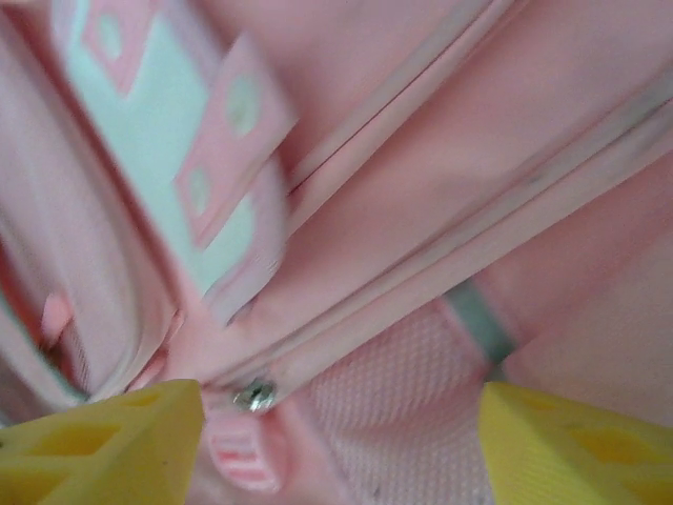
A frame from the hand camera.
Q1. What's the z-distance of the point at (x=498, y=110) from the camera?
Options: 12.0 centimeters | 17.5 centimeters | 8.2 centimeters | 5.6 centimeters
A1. 8.2 centimeters

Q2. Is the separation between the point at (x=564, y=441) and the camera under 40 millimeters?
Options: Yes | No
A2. No

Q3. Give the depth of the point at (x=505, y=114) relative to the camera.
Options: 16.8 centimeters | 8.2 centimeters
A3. 8.2 centimeters

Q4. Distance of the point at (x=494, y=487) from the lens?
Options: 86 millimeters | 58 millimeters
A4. 86 millimeters

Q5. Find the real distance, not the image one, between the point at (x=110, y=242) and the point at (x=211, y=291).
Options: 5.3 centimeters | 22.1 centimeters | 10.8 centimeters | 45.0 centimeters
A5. 5.3 centimeters

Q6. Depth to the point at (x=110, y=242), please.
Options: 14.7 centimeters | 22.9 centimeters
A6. 14.7 centimeters

